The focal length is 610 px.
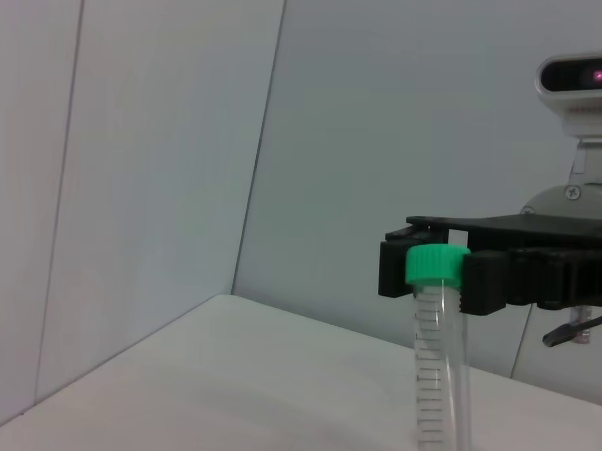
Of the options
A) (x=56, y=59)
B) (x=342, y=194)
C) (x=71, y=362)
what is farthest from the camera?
(x=342, y=194)

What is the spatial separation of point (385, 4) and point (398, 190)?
23.7cm

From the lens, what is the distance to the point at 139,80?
0.531 metres

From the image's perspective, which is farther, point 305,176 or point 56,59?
point 305,176

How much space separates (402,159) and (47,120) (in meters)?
0.475

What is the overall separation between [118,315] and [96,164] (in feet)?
0.551

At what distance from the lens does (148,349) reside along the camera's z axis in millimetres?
637

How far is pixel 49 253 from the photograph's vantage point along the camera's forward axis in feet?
1.554

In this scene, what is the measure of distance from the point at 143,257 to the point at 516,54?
49.5 cm

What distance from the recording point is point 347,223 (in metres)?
0.826

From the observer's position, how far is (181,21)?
1.879 ft

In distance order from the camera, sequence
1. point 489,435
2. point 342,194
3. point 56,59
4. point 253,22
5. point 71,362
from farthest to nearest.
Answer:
1. point 342,194
2. point 253,22
3. point 489,435
4. point 71,362
5. point 56,59

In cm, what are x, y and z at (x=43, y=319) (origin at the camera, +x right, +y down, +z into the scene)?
(-20.5, 7.5, 48.8)

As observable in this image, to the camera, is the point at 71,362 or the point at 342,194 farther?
the point at 342,194

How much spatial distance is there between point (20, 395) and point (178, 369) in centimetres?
15.8

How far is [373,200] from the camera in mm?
811

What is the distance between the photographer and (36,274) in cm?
46.5

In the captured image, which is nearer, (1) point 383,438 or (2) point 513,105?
(1) point 383,438

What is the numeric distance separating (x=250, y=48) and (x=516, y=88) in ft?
1.065

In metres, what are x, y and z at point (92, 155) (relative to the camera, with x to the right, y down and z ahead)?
(-0.168, -0.057, 0.494)

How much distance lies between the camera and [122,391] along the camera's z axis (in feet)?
1.795

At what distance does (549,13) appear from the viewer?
2.368 ft

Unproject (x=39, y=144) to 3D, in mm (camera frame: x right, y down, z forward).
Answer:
(-185, -57, 433)
